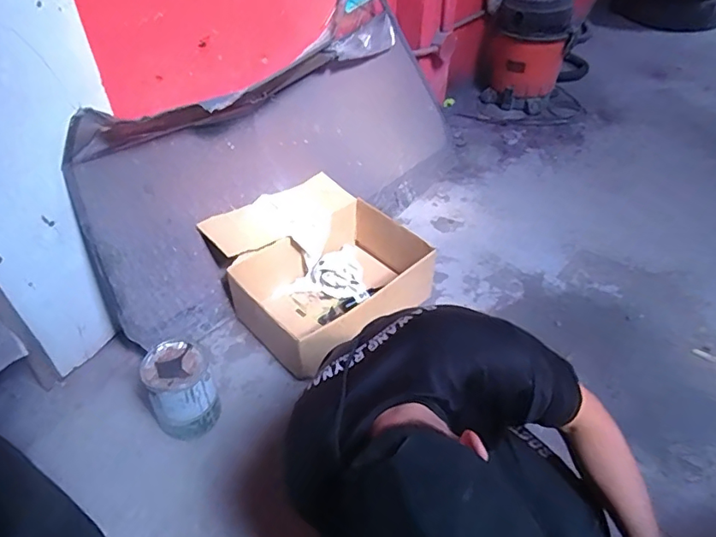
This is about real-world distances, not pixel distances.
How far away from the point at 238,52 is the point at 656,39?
196.0cm

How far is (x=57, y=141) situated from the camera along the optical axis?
111.5cm

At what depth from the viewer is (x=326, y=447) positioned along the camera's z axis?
2.133 ft

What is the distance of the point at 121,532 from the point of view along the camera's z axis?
1118 mm

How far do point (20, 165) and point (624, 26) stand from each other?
252.2 cm

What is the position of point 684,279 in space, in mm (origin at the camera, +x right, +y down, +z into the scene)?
(903, 30, 1531)

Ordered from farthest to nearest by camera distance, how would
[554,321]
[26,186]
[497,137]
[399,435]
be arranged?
[497,137]
[554,321]
[26,186]
[399,435]

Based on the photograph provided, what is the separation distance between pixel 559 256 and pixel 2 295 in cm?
154.7

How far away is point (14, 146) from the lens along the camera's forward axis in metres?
1.047

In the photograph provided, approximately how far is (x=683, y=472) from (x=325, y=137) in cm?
129.2

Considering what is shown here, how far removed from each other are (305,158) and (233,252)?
0.432 m

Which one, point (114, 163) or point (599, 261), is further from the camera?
point (599, 261)

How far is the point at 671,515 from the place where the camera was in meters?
1.137

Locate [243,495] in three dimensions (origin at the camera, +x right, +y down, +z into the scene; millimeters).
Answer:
(-265, 524, 1188)

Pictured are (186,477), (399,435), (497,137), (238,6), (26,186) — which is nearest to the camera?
(399,435)

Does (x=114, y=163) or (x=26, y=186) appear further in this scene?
(x=114, y=163)

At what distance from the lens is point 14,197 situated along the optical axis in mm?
1087

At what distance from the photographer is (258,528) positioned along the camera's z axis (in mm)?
1131

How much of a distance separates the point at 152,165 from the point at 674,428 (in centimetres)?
141.7

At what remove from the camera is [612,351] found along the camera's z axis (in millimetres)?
1439

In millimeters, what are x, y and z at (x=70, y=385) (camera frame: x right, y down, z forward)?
(-791, 322, 1377)

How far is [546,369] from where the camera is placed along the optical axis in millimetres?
717

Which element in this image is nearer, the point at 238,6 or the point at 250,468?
the point at 250,468
